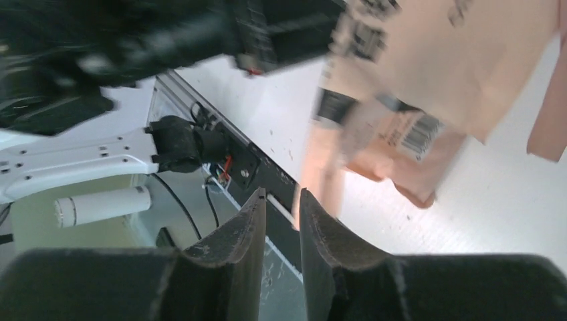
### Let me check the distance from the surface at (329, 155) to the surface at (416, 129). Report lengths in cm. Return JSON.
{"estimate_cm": 15.7}

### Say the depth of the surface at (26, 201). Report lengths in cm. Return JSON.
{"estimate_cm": 64.5}

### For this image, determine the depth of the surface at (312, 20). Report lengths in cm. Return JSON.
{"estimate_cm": 17.8}

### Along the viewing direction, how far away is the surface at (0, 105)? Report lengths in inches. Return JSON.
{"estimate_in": 7.6}

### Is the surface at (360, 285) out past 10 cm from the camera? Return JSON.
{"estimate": false}

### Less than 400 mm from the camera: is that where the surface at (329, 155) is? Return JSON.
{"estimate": true}

